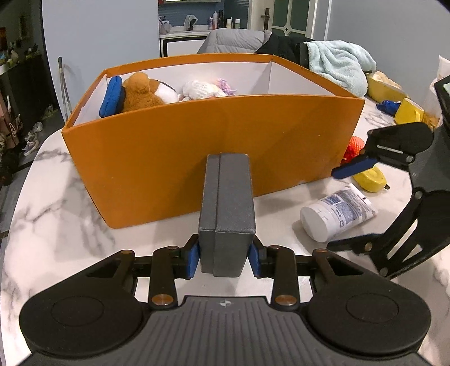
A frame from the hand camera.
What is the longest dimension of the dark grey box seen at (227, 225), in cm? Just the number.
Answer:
9.3
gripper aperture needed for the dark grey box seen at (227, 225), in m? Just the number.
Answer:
0.030
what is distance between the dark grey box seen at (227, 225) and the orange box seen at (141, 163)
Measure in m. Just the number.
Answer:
0.087
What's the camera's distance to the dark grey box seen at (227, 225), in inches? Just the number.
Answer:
4.4
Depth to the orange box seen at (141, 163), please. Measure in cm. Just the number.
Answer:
15.3
